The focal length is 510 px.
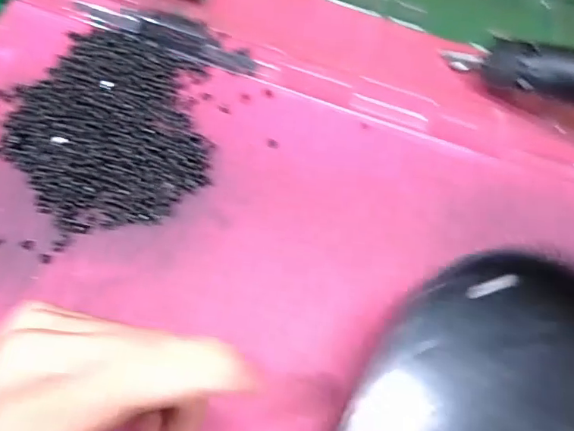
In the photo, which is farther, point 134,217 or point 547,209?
point 547,209

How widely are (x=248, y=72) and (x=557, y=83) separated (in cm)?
18.8

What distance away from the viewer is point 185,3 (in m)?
0.329

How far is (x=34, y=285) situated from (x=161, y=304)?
6.7 centimetres

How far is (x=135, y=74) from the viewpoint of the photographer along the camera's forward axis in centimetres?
30.3

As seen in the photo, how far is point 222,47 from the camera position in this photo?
32.8 centimetres

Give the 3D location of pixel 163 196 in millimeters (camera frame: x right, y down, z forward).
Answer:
(-71, -11, 289)

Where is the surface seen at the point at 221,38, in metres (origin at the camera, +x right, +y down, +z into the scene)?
(-0.045, -0.120, 0.330)

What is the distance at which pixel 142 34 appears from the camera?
0.316m

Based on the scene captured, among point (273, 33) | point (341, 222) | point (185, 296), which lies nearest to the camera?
point (185, 296)

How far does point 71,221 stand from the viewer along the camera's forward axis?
10.90 inches

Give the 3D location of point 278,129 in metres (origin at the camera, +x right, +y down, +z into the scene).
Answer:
(-0.005, -0.054, 0.315)

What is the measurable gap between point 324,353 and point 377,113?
150 millimetres

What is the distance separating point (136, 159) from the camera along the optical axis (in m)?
0.290

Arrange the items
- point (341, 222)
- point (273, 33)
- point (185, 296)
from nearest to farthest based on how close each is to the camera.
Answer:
1. point (185, 296)
2. point (341, 222)
3. point (273, 33)

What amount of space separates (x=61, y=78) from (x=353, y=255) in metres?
0.205

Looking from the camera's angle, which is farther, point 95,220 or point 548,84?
point 548,84

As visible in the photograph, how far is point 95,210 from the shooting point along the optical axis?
11.05 inches

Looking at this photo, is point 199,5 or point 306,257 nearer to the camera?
point 306,257

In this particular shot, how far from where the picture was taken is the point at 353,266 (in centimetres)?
29.6

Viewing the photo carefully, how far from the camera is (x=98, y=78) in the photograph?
0.295 m

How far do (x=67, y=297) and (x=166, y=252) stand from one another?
0.055m

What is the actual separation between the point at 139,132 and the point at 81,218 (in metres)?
0.060
